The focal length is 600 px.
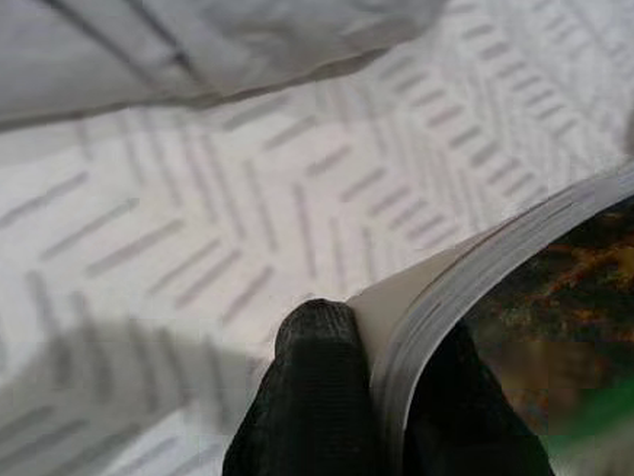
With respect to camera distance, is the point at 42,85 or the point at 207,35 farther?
the point at 207,35

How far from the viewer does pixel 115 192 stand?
20.7cm

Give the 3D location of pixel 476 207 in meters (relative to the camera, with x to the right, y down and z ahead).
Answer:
(0.091, -0.017, 0.336)

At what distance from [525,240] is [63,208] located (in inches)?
6.54

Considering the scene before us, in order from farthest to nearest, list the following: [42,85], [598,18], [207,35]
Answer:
[598,18] > [207,35] > [42,85]

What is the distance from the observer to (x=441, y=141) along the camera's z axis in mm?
326

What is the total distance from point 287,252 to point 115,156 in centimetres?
8.0

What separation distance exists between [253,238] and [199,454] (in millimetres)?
87

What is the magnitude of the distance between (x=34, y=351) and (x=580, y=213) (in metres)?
0.17

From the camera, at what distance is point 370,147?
291mm

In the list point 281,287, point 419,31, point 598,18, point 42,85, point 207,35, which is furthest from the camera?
point 598,18

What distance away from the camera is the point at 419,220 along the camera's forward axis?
1.004 ft

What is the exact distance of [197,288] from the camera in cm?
22.3

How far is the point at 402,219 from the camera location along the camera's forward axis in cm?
29.8

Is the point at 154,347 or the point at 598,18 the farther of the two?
the point at 598,18

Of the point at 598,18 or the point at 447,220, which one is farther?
the point at 598,18

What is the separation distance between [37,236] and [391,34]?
18.2cm

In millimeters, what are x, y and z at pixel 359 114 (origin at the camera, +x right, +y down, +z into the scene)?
(21, -60, 290)

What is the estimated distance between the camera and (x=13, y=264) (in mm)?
185

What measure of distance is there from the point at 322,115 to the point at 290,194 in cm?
4.4

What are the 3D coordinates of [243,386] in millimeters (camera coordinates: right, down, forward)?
(-29, 59, 229)

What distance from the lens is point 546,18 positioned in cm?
41.5

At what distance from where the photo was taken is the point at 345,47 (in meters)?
0.26
